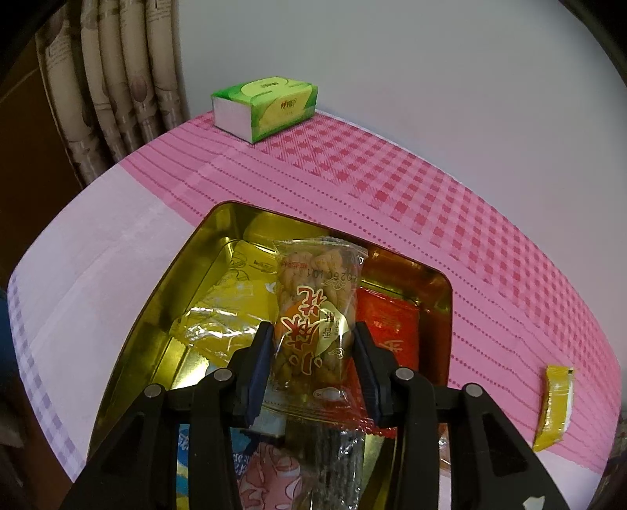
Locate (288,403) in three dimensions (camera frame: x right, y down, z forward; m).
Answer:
(-0.012, 0.066, 0.104)

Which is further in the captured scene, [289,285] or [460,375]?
[460,375]

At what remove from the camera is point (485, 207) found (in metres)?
0.290

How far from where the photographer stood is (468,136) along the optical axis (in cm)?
25.6

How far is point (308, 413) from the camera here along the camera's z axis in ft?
0.364

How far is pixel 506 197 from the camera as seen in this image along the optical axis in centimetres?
27.2

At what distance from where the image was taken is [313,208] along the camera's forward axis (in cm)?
23.8

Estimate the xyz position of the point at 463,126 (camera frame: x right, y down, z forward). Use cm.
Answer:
(21.2, -19.9, 25.0)

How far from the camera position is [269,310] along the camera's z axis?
6.00 inches

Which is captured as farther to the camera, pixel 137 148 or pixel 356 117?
pixel 137 148

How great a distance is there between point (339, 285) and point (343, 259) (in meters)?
0.016

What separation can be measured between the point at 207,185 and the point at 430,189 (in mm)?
279

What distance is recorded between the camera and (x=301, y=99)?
0.296m

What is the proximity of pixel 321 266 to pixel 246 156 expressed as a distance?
0.742ft

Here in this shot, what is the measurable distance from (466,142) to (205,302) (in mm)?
374

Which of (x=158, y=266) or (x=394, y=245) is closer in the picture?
(x=158, y=266)

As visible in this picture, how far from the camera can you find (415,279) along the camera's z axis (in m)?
0.167
